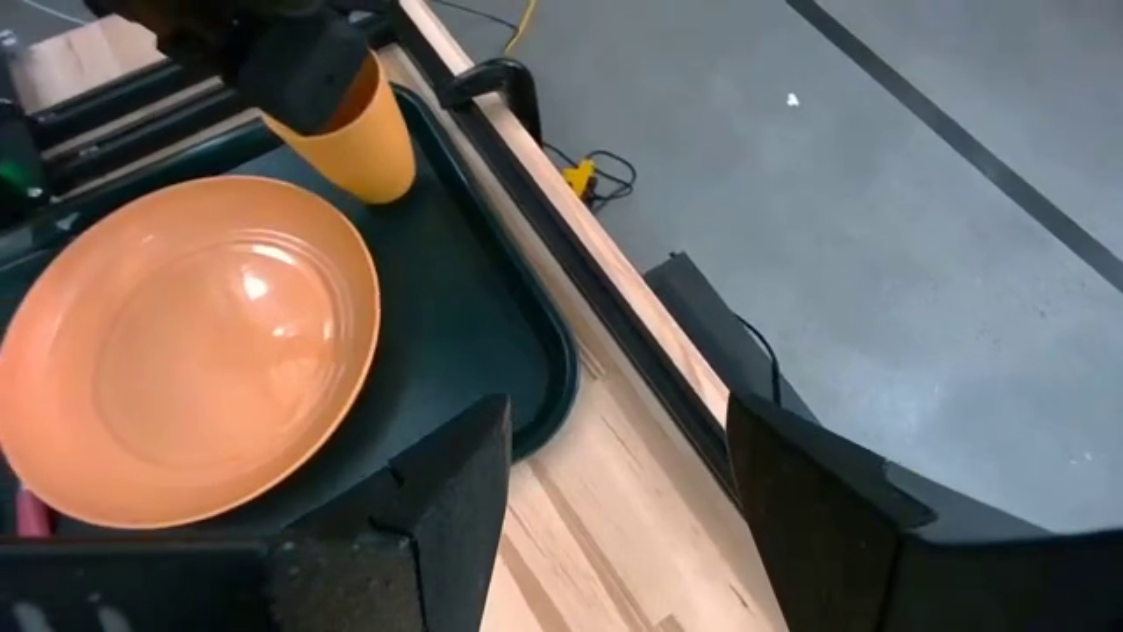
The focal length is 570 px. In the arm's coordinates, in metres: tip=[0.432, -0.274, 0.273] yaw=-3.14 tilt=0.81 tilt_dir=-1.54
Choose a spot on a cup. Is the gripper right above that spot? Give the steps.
Cup: at (360, 130)
Going straight down, the gripper lands at: (598, 538)
Gap right in the picture ≈ -0.150 m
Gap up in the picture ≈ 0.231 m
Picture right, in the arm's axes = (cos(yaw), sin(yaw)) = (cos(-3.14), sin(-3.14)) = (-1.000, -0.002)
Picture up, in the arm's axes = (-sin(yaw), cos(yaw)) = (0.002, -1.000)
Move = gap right * picture right + gap up * picture up = -0.150 * (-1.000, -0.002) + 0.231 * (0.002, -1.000) = (0.150, -0.231) m
Target = tip + move = (0.432, -0.274) + (0.150, -0.231) = (0.582, -0.505) m
Length of the move = sqrt(0.150^2 + (-0.231)^2) = 0.275 m
Lined up (within 0.02 m)? 0.275 >= 0.02, so no
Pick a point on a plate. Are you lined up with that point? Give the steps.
Plate: at (185, 343)
Going straight down, the gripper lands at: (598, 538)
Gap right in the picture ≈ -0.291 m
Gap up in the picture ≈ 0.124 m
Picture right, in the arm's axes = (cos(yaw), sin(yaw)) = (cos(-3.14), sin(-3.14)) = (-1.000, -0.002)
Picture up, in the arm's axes = (-sin(yaw), cos(yaw)) = (0.002, -1.000)
Move = gap right * picture right + gap up * picture up = -0.291 * (-1.000, -0.002) + 0.124 * (0.002, -1.000) = (0.291, -0.123) m
Target = tip + move = (0.432, -0.274) + (0.291, -0.123) = (0.723, -0.397) m
Length of the move = sqrt(0.291^2 + (-0.123)^2) = 0.316 m
Lined up (within 0.02 m)? 0.316 >= 0.02, so no
